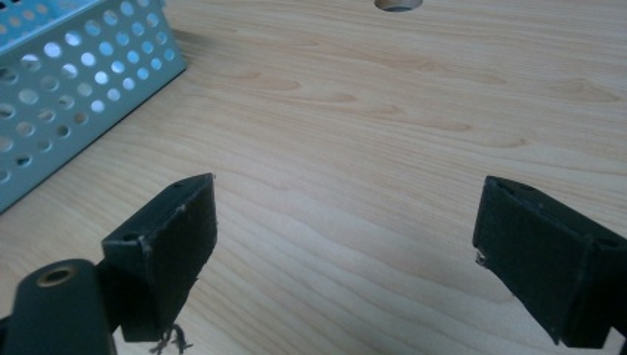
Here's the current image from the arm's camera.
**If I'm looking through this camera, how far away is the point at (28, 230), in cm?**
20.5

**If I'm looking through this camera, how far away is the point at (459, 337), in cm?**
13.9

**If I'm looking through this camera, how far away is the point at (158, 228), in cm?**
6.6

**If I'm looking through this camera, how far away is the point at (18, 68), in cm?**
19.4

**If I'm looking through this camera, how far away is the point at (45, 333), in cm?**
4.7

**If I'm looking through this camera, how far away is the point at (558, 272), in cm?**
6.7

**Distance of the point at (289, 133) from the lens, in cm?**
23.2

